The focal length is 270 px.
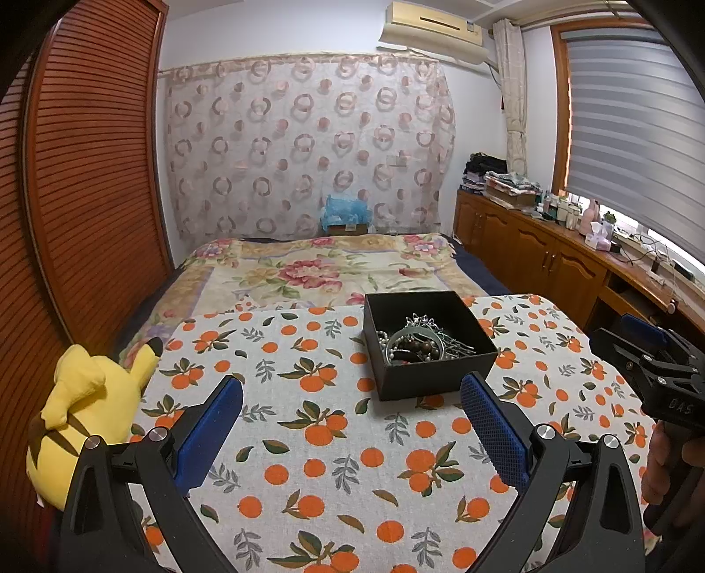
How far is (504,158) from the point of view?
6.229 feet

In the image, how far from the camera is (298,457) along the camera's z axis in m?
0.215

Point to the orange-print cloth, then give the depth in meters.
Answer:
(335,440), 0.233 meters

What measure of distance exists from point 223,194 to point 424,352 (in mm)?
2064

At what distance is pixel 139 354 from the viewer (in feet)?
1.678

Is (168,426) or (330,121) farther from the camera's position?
(330,121)

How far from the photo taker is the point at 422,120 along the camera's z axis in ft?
5.742

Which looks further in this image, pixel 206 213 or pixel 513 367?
pixel 206 213

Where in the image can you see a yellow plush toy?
[89,396]

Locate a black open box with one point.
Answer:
(436, 379)

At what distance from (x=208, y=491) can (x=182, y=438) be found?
0.183 m

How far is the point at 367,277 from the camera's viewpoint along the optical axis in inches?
44.49

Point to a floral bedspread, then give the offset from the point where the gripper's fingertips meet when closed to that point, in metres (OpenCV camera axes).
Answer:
[317,268], offset (-0.157, -0.174, 1.064)

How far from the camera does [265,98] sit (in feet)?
4.959

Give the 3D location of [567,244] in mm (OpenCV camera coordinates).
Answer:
(1157, -297, 1097)

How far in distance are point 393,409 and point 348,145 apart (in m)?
2.031

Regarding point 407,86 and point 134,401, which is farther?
point 407,86

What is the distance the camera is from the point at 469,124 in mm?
1797

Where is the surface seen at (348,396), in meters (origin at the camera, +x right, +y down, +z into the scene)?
(-0.004, 0.103, 0.280)

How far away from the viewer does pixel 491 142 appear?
1.869 meters

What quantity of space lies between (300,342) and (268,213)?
188.4 cm
